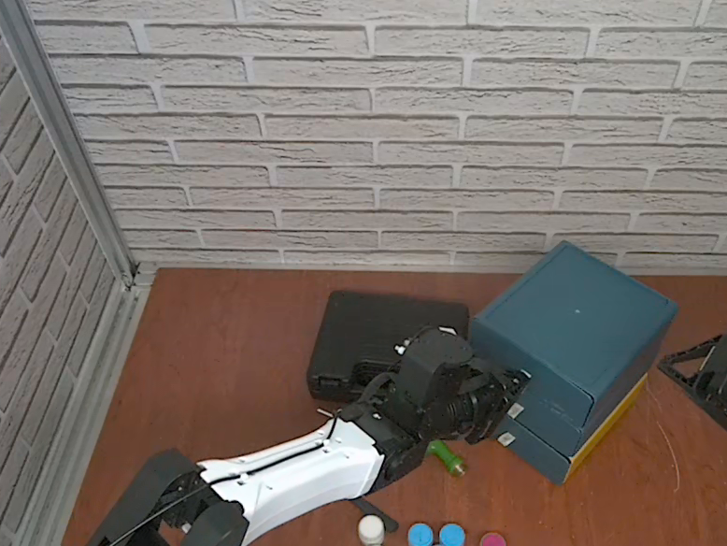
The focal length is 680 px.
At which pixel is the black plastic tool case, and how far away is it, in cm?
(344, 326), 108.8 cm
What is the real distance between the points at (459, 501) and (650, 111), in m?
0.648
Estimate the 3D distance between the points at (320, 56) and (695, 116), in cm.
56.8
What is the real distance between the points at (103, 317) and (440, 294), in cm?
60.3
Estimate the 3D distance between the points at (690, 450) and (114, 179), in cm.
101.1
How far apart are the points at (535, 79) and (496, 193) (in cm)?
20.7
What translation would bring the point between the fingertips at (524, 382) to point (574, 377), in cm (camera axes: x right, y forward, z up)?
5.2, -4.2, 1.0
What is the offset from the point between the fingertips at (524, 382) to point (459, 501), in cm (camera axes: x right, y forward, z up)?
-7.5, 10.6, -17.5
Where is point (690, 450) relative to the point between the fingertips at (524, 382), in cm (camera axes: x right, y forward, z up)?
27.1, 15.6, -11.1
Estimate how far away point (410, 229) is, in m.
1.200
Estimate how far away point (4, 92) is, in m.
0.907
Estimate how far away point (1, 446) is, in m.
0.902
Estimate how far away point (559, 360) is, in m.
0.832
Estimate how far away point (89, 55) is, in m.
0.951
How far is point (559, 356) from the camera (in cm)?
84.2
